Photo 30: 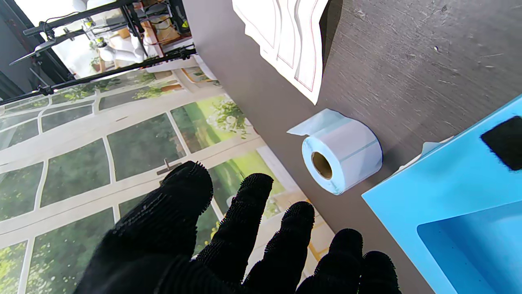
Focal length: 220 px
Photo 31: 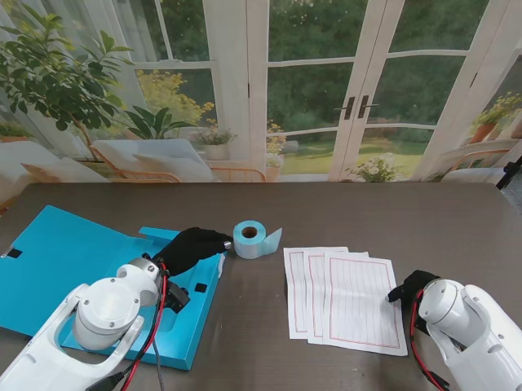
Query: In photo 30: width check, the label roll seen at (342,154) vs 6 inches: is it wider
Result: No.
